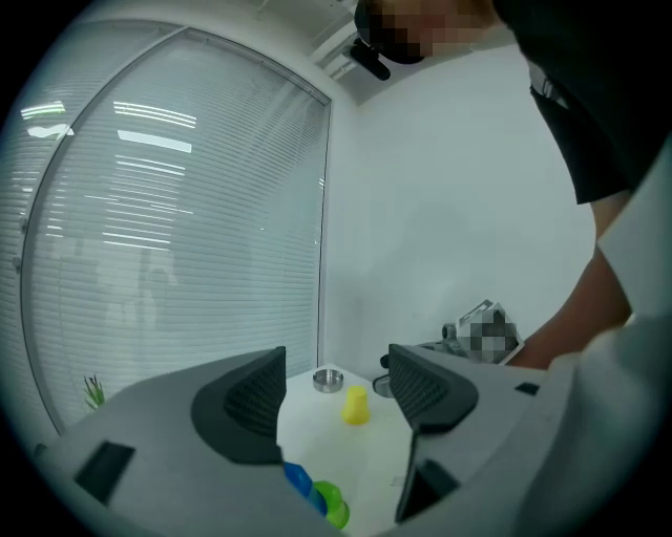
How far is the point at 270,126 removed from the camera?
534 millimetres

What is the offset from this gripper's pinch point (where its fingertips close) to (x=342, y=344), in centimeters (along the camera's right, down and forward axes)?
(1.9, 24.9, 48.2)

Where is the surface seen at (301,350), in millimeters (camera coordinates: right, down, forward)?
(-140, 340, 603)

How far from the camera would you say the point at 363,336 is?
0.547m

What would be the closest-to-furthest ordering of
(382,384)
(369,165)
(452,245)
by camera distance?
(382,384)
(452,245)
(369,165)

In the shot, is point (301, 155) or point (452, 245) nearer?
point (452, 245)

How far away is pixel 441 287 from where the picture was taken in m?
0.444

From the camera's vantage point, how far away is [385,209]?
2.008ft

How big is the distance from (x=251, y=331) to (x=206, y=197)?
17.90 inches

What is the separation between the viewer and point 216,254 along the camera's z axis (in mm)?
411

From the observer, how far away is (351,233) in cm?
67.1

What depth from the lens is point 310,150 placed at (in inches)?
27.33

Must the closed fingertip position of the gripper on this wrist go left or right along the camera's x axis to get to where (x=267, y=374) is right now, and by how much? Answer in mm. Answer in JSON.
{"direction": "left", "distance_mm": 41}

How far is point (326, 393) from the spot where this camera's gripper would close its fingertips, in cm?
45.0

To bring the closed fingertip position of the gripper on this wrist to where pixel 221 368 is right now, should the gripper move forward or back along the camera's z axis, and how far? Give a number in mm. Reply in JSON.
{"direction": "back", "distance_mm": 60}

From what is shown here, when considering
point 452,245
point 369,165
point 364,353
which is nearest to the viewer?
point 452,245

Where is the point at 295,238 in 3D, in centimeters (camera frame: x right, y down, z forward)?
(-16.3, -12.1, 62.1)

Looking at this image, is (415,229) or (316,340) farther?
(316,340)

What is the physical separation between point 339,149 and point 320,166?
7.58 inches

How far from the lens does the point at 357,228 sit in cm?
66.3

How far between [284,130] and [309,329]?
921mm

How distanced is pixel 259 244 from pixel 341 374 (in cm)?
52.9

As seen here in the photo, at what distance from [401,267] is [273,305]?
1.552 feet

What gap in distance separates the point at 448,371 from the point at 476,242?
1.785 feet

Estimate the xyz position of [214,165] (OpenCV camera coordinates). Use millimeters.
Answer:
(-402, -345, 393)

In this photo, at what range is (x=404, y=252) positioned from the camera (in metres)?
0.537

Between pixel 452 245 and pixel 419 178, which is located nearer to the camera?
pixel 452 245
